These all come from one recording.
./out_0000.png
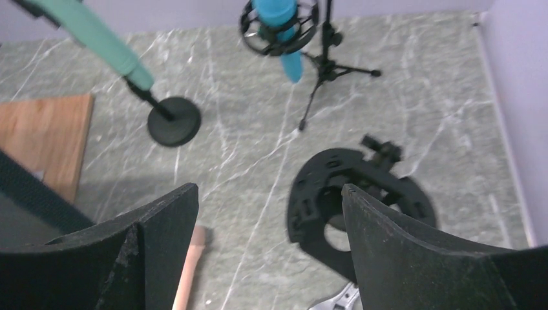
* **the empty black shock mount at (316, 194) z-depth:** 7 inches
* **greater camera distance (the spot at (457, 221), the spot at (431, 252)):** The spot at (457, 221)
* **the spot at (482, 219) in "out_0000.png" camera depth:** 18 inches
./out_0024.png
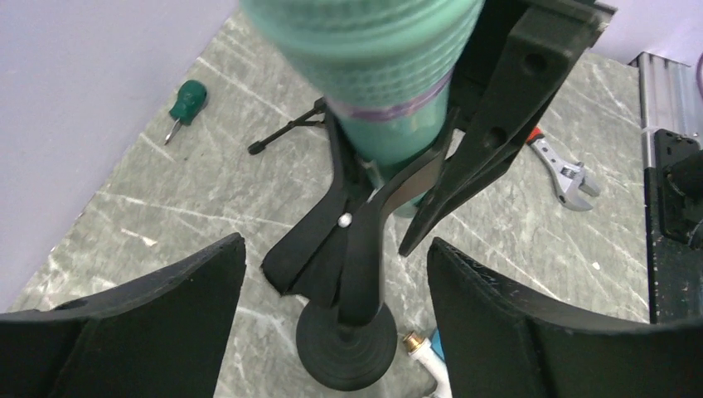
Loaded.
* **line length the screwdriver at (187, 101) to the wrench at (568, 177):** 21 inches
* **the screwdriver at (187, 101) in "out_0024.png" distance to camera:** 18 inches
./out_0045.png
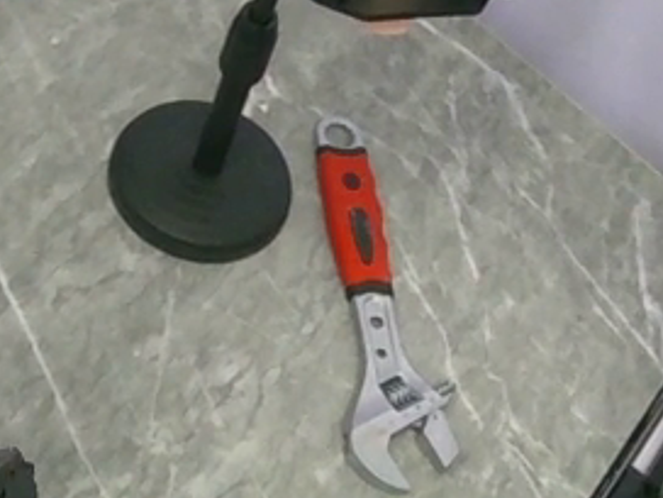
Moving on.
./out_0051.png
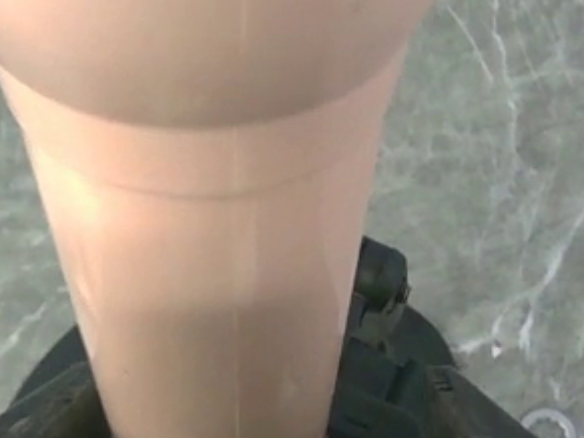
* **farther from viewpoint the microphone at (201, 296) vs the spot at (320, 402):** The spot at (320, 402)
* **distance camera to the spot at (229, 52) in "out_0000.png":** 24 inches
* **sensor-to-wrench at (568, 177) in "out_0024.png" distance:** 20 inches
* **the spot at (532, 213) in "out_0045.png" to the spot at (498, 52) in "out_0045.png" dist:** 6 inches
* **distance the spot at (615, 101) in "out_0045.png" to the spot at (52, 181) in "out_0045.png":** 17 inches
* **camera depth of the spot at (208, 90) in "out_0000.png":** 23 inches
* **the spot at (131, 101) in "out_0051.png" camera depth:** 2 inches
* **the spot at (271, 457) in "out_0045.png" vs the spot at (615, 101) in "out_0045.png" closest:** The spot at (271, 457) in "out_0045.png"
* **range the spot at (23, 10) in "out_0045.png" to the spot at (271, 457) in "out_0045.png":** 13 inches
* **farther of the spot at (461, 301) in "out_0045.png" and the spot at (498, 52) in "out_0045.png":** The spot at (498, 52) in "out_0045.png"
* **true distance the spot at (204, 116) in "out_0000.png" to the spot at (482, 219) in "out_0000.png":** 21 inches
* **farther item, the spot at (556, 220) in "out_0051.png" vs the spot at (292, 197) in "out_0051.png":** The spot at (556, 220) in "out_0051.png"
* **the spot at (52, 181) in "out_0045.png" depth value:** 25 inches
